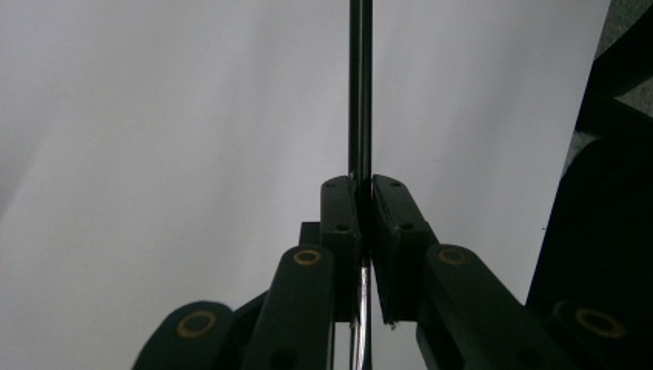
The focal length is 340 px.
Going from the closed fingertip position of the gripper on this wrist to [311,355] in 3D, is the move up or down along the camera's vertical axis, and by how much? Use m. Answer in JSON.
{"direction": "down", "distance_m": 0.017}

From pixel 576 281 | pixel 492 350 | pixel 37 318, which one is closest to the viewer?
pixel 492 350

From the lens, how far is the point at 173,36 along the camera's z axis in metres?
0.194

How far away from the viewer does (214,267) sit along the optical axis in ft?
0.587

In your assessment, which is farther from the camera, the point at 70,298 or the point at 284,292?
the point at 70,298

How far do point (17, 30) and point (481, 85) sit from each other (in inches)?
10.67

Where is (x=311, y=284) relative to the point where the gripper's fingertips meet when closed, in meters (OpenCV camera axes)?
(-0.012, 0.011, -0.052)

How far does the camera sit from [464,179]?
0.627ft

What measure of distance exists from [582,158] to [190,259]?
24.3cm

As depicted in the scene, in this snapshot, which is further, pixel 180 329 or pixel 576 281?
pixel 576 281

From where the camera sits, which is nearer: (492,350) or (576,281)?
(492,350)

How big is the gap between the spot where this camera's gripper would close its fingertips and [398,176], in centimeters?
8.3

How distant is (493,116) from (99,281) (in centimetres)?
23.8

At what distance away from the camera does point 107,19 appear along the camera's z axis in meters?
0.194

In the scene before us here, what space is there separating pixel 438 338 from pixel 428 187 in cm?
13.2

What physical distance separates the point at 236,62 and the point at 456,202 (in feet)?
0.493

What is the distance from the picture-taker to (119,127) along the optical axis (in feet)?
0.611

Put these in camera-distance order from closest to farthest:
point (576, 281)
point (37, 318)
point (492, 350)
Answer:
point (492, 350), point (37, 318), point (576, 281)

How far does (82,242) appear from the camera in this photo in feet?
0.583

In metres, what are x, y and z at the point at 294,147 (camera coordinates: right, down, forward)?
(-0.018, -0.021, 0.189)

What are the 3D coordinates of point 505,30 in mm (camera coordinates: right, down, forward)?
(110, -95, 204)

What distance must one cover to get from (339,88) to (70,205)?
0.532 ft

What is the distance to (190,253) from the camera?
0.179 meters

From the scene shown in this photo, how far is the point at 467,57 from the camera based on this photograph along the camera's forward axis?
0.658 ft

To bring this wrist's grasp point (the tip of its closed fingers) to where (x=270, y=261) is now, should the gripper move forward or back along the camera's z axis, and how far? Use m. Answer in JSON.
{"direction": "forward", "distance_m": 0.067}

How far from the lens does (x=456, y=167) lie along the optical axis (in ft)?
0.629

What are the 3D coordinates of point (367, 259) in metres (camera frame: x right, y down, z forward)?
(0.011, 0.020, 0.091)
